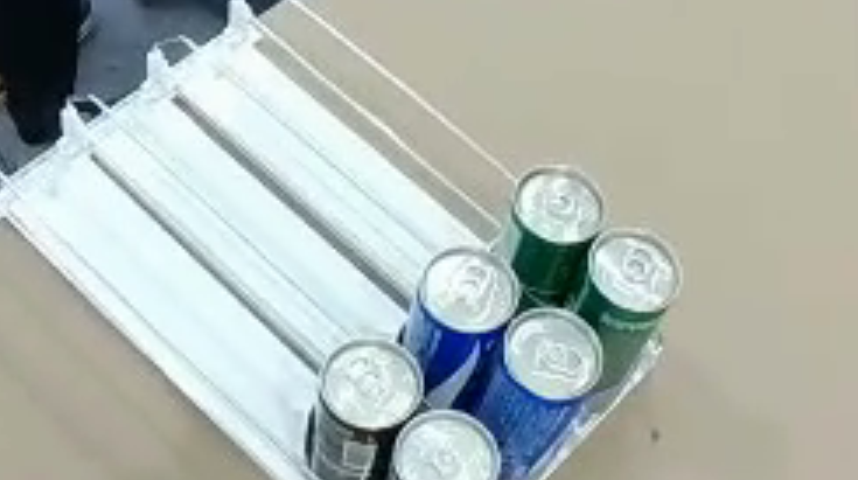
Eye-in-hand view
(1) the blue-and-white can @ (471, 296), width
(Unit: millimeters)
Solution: 46 millimeters
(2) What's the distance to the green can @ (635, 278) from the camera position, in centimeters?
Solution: 65.2 centimeters
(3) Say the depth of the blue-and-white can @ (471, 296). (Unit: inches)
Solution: 25.0 inches
